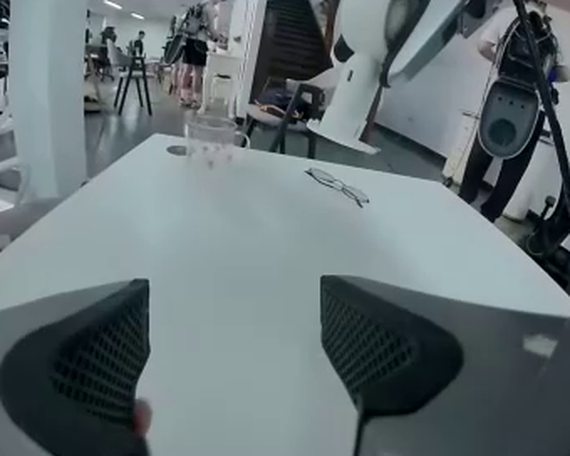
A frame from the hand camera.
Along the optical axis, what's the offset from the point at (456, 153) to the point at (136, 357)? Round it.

-247 cm

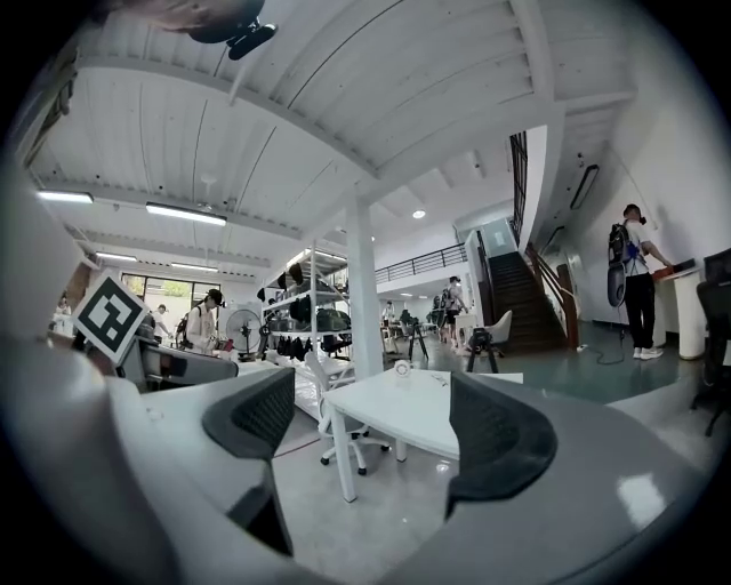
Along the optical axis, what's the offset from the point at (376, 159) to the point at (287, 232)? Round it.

113 cm

